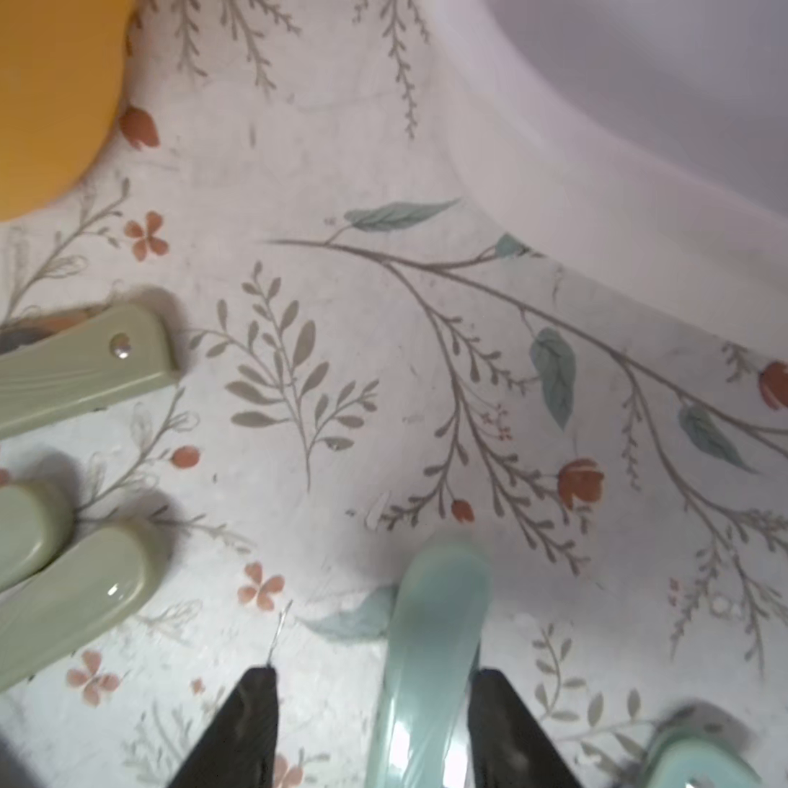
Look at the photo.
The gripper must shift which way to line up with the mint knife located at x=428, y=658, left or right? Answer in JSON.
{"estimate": "right"}
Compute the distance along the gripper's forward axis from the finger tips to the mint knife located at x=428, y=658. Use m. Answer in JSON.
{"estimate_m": 0.025}
